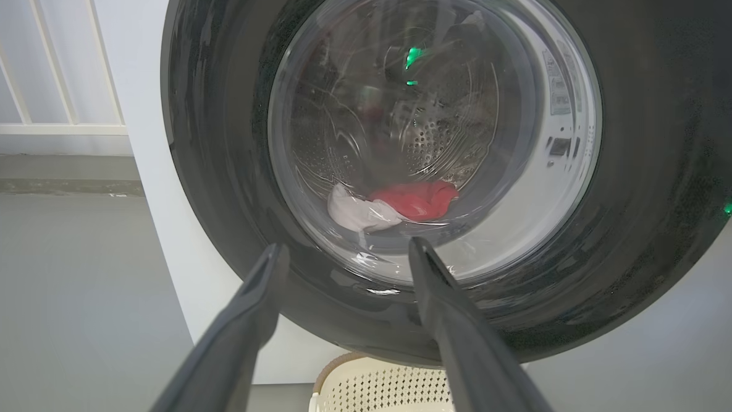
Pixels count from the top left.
<question>From this vantage point, how far off is the surface at 387,195?
1: 42cm
2: 23cm</question>
<answer>1</answer>
<question>Give the range difference of the clothes seen at 416,198 relative to the surface at 626,120.
1: 6cm
2: 14cm</question>
<answer>2</answer>
<question>How far into the scene is the perforated steel drum seen at 432,133, counting from the camera?
1: 228cm
2: 37cm
3: 68cm
4: 125cm</question>
<answer>2</answer>
<question>Which object lies further away from the lens, the surface at 164,184 or the surface at 110,401?
1: the surface at 110,401
2: the surface at 164,184</question>
<answer>1</answer>
<question>Give the depth of the surface at 270,165 relative to the camera.
1: 53cm
2: 32cm</question>
<answer>2</answer>
<question>Tell me: the surface at 521,257 or the surface at 98,406, which is nearer the camera?
1: the surface at 98,406
2: the surface at 521,257</question>
<answer>2</answer>
<question>What is the true 3D distance from the clothes seen at 416,198 to the perforated steel drum seen at 432,133?
1: 9cm
2: 5cm</question>
<answer>1</answer>
<question>How far is the surface at 110,401 to the surface at 626,120?
1: 79cm
2: 42cm
3: 12cm
4: 23cm</question>
<answer>1</answer>
